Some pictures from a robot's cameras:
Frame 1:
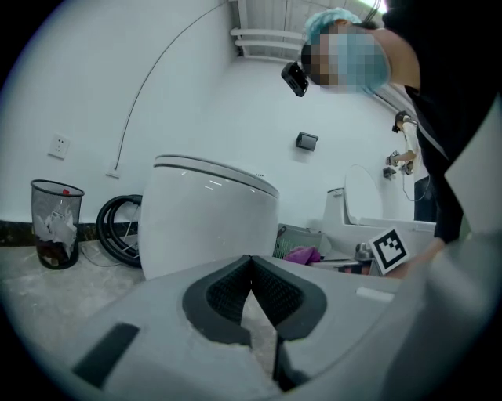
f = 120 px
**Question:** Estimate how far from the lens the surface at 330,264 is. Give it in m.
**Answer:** 0.185

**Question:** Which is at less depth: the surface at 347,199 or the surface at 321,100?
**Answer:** surface at 347,199

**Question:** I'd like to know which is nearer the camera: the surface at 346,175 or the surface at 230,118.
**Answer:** surface at 346,175

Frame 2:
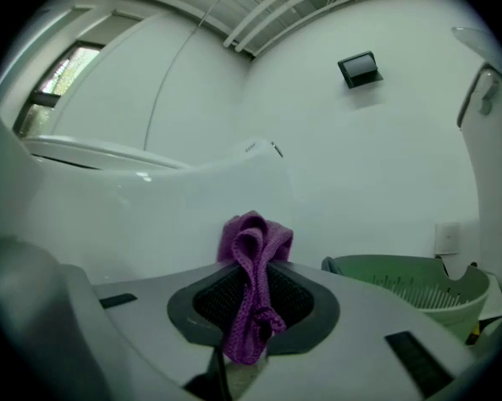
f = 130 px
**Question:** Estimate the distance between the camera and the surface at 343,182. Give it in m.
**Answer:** 0.412

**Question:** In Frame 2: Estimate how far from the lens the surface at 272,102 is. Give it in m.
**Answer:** 0.790

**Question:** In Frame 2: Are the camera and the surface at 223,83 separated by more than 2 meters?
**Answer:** Nope.

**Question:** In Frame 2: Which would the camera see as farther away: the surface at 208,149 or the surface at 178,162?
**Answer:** surface at 208,149

